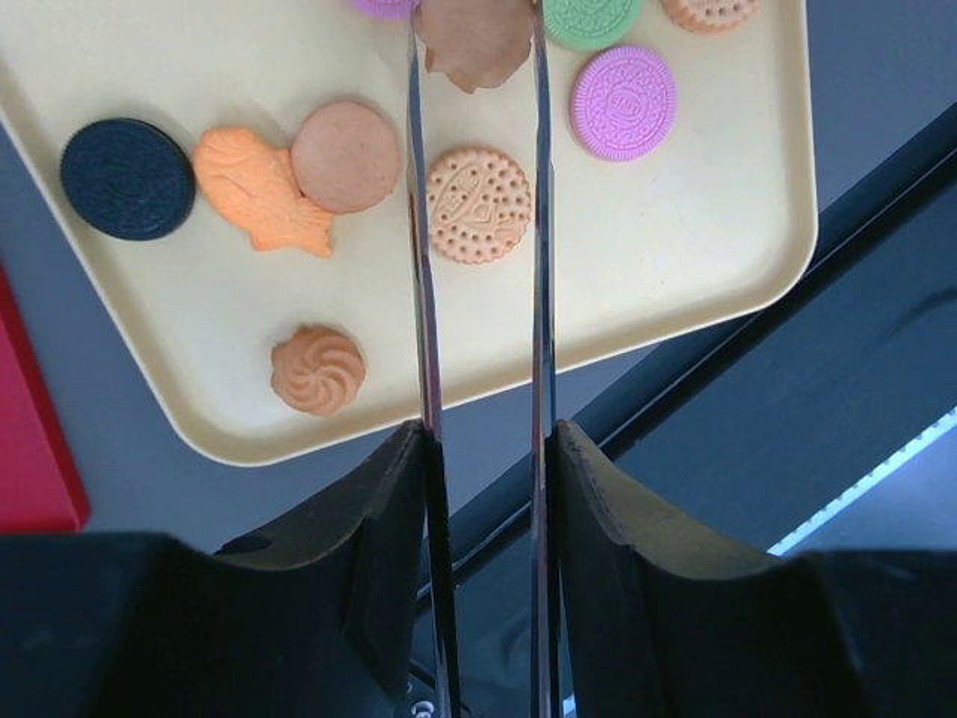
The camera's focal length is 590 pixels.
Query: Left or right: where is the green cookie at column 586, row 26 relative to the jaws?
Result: Right
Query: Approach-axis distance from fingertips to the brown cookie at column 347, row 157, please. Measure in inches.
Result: ~5.0in
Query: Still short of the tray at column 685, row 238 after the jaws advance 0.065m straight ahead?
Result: Yes
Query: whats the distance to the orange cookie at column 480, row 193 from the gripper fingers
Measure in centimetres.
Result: ~12.9cm
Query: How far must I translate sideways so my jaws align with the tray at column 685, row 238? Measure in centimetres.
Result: Right: 9.1cm
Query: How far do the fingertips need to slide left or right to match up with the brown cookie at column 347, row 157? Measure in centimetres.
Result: Left: 5.7cm
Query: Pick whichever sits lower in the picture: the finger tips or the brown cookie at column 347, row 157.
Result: The finger tips
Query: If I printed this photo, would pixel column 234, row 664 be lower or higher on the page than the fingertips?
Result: Lower
